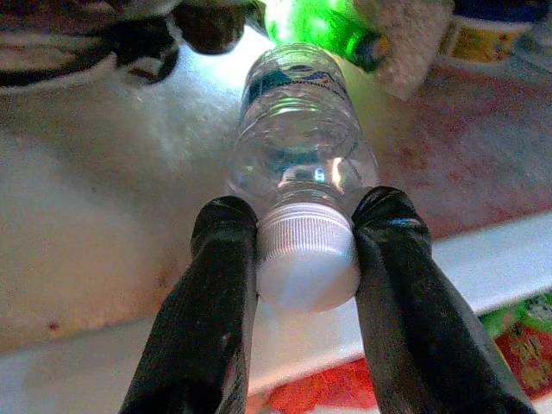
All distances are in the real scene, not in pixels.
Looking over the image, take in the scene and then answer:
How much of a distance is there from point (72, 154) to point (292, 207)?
170 mm

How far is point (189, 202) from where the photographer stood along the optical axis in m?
0.178

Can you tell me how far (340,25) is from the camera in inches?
11.48

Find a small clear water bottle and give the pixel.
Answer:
(297, 147)

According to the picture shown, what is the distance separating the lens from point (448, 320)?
5.9 cm

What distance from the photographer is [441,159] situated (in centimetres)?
21.8

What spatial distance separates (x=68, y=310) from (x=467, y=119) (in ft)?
0.898

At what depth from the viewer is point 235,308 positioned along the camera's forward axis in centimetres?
6.3

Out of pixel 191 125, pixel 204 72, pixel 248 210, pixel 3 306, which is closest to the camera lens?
pixel 248 210

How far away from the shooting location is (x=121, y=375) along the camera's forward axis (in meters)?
0.109

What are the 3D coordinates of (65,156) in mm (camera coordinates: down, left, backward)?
(-28, 124, -202)

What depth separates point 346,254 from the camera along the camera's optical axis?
0.275ft

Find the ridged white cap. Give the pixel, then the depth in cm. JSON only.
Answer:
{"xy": [307, 263], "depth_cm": 8.3}

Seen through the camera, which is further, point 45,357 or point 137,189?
point 137,189

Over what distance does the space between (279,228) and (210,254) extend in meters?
0.021

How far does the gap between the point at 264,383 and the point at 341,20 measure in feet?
0.932

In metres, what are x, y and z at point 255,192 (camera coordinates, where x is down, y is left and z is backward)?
(-0.004, 0.008, -0.122)

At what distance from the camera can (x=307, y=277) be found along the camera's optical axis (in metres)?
0.086

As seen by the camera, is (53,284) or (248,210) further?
(53,284)
